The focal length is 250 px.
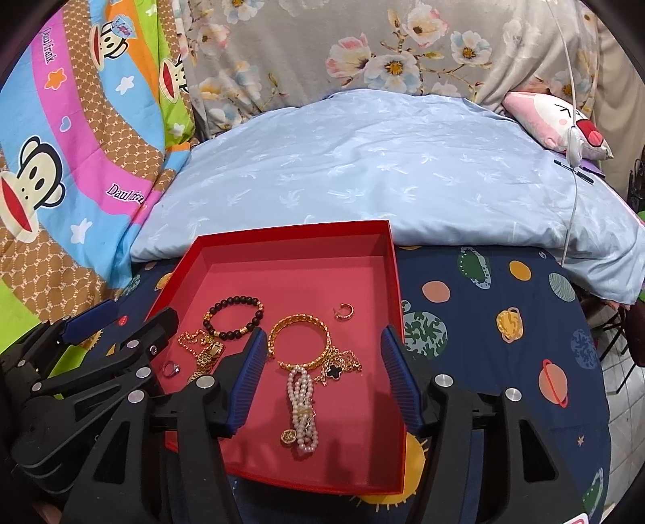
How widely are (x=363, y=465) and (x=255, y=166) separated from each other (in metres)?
0.509

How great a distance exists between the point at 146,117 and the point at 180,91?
26.0 cm

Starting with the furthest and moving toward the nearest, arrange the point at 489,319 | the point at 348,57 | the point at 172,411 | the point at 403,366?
the point at 348,57 > the point at 489,319 > the point at 403,366 > the point at 172,411

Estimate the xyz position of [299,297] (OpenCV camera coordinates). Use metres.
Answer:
(-0.025, 0.027, 0.259)

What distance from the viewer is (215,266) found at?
0.315 metres

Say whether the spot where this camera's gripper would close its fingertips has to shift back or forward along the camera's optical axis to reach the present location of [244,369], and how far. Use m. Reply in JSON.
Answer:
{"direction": "back", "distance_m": 0.044}

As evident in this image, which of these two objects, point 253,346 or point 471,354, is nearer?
point 253,346

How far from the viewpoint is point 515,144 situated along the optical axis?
1.546 ft

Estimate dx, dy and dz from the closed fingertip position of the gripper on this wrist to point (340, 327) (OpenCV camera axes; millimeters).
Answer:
(15, 16, 96)

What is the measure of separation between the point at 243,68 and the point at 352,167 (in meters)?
0.785

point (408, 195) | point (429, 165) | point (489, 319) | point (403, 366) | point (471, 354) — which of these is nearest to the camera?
point (403, 366)

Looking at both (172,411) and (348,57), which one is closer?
(172,411)

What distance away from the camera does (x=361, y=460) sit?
0.138 meters

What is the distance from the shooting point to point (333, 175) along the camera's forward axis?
1.232 feet

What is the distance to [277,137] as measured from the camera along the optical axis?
0.625 metres

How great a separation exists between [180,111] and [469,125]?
3.172 ft

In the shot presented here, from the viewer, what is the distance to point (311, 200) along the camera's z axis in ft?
1.094

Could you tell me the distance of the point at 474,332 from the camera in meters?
0.195

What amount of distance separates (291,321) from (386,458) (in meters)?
0.150

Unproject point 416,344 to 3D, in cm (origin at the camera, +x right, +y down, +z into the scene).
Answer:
(8.0, 6.3, 20.1)

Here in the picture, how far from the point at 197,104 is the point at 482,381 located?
1123 millimetres

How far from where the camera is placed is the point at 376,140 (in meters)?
0.488

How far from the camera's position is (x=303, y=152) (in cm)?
48.2

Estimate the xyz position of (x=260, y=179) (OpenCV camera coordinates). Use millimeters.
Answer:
(-114, -164, 416)

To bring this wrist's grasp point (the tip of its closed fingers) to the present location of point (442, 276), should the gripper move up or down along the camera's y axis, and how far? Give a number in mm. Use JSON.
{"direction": "up", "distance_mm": 30}

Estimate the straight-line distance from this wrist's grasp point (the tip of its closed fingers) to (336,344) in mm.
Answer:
89
